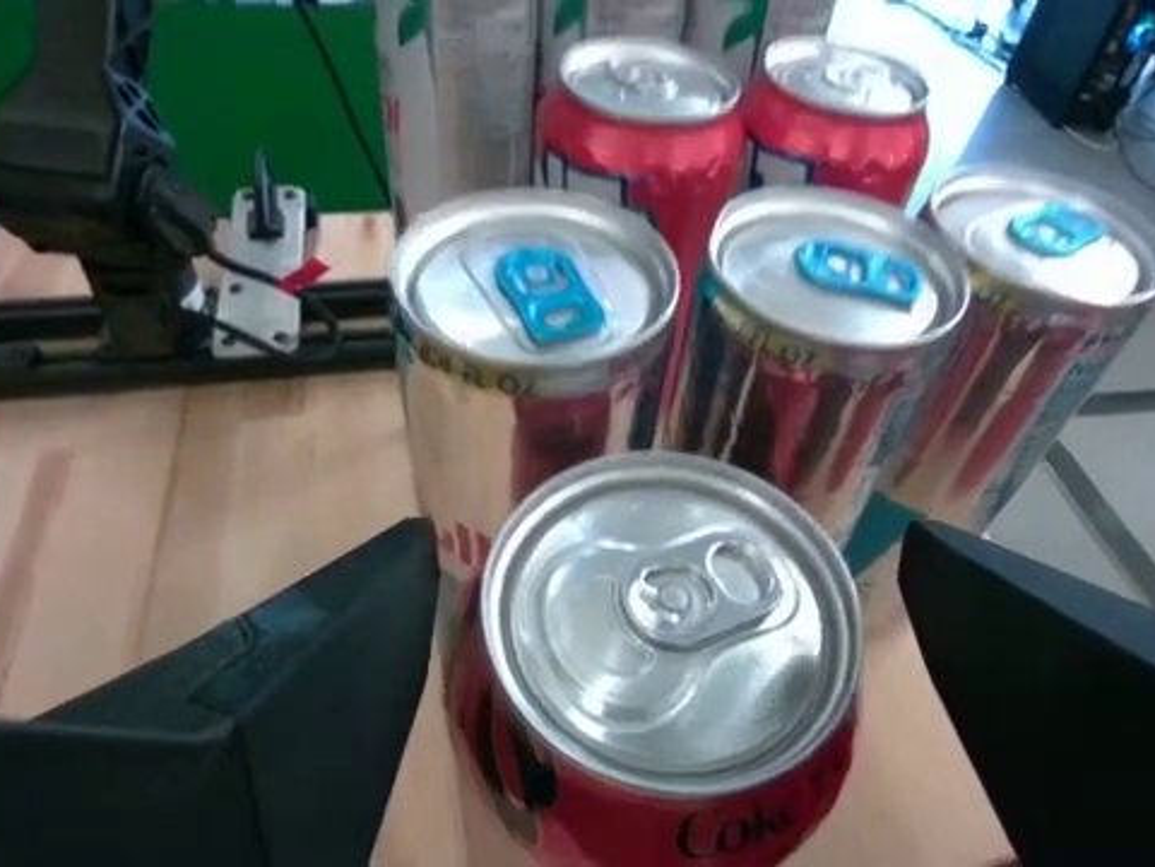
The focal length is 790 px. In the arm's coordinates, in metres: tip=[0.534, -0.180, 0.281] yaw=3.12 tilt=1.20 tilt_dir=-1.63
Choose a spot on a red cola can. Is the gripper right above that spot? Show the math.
Red cola can: pixel (658, 639)
Spot straight below the gripper: (685, 576)
Error right in the picture ~ -0.004 m
Error up in the picture ~ -0.009 m
Picture right, in the arm's axes = (cos(yaw), sin(yaw)) = (cos(3.12), sin(3.12)) = (-1.000, 0.022)
Picture up, in the arm's axes = (-sin(yaw), cos(yaw)) = (-0.022, -1.000)
Move = error right * picture right + error up * picture up = -0.004 * (-1.000, 0.022) + (-0.009) * (-0.022, -1.000) = (0.004, 0.009) m
New position = tip + move = (0.534, -0.180) + (0.004, 0.009) = (0.538, -0.171) m
Distance to move = sqrt(0.004**2 + 0.009**2) = 0.010 m
Lined up (within 0.02 m)? 0.010 < 0.02, so yes
